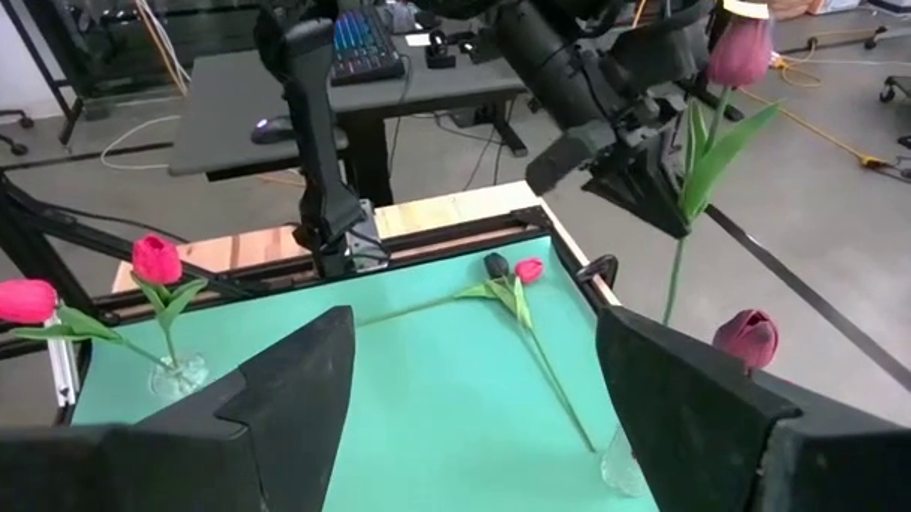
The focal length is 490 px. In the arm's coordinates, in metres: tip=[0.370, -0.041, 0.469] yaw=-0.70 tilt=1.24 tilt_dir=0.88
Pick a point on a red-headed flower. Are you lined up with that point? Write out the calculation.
Red-headed flower: pixel (739, 62)
Spot straight below the gripper: below the image
Error right in the image ~ 0.179 m
Error up in the image ~ 0.241 m
Image right, in the arm's axes = (cos(yaw), sin(yaw)) = (cos(-0.70), sin(-0.70)) = (0.765, -0.644)
Image up, in the arm's axes = (-sin(yaw), cos(yaw)) = (0.644, 0.765)
Move = error right * image right + error up * image up = 0.179 * (0.765, -0.644) + 0.241 * (0.644, 0.765) = (0.292, 0.069) m
New position = tip + move = (0.370, -0.041) + (0.292, 0.069) = (0.662, 0.028) m
Length of the move = sqrt(0.292**2 + 0.069**2) = 0.300 m
Lined up (within 0.02 m)? 0.300 >= 0.02, so no
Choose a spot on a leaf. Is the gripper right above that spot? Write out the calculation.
Leaf: pixel (698, 184)
Spot straight below the gripper: below the image
Error right in the image ~ 0.165 m
Error up in the image ~ 0.214 m
Image right, in the arm's axes = (cos(yaw), sin(yaw)) = (cos(-0.70), sin(-0.70)) = (0.765, -0.644)
Image up, in the arm's axes = (-sin(yaw), cos(yaw)) = (0.644, 0.765)
Move = error right * image right + error up * image up = 0.165 * (0.765, -0.644) + 0.214 * (0.644, 0.765) = (0.264, 0.057) m
New position = tip + move = (0.370, -0.041) + (0.264, 0.057) = (0.634, 0.016) m
Length of the move = sqrt(0.264**2 + 0.057**2) = 0.270 m
Lined up (within 0.02 m)? 0.270 >= 0.02, so no
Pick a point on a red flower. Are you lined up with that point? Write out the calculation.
Red flower: pixel (20, 301)
Spot straight below the gripper: below the image
Error right in the image ~ -0.327 m
Error up in the image ~ 0.173 m
Image right, in the arm's axes = (cos(yaw), sin(yaw)) = (cos(-0.70), sin(-0.70)) = (0.765, -0.644)
Image up, in the arm's axes = (-sin(yaw), cos(yaw)) = (0.644, 0.765)
Move = error right * image right + error up * image up = -0.327 * (0.765, -0.644) + 0.173 * (0.644, 0.765) = (-0.139, 0.343) m
New position = tip + move = (0.370, -0.041) + (-0.139, 0.343) = (0.231, 0.302) m
Length of the move = sqrt((-0.139)**2 + 0.343**2) = 0.370 m
Lined up (within 0.02 m)? 0.370 >= 0.02, so no
